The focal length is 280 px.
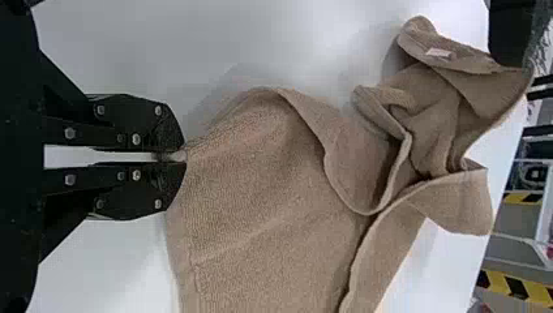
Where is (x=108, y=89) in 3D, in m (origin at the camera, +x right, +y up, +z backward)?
(-0.118, 0.045, -0.193)

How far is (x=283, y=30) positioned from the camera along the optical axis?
0.275 meters

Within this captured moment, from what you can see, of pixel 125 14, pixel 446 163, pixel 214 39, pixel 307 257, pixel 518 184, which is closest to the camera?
pixel 125 14

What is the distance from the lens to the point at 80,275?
0.184 m

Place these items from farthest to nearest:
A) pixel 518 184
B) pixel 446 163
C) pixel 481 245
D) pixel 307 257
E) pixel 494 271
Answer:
pixel 518 184, pixel 494 271, pixel 481 245, pixel 446 163, pixel 307 257

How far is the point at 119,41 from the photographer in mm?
198

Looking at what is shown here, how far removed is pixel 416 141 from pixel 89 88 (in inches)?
12.28

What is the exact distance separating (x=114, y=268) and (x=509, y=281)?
224.6cm

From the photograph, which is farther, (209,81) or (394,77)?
(394,77)

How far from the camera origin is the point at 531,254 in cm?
168.7

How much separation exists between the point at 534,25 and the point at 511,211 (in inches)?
90.40

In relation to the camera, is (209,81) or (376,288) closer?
(209,81)

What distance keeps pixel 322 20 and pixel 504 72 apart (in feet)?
0.596

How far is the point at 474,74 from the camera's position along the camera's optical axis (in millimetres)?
283

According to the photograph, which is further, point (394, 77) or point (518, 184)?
point (518, 184)

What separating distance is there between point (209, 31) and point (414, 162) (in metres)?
0.260

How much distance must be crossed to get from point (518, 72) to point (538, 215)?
2194 mm

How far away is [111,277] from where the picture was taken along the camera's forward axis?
0.634 ft

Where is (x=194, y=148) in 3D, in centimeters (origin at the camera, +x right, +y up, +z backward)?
(-6.5, 0.6, -21.6)

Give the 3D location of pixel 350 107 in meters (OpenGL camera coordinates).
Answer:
(0.078, 0.053, -0.317)

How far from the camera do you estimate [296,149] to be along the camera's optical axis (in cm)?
27.1

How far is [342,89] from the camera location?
0.314 m

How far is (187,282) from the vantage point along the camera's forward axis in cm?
21.4
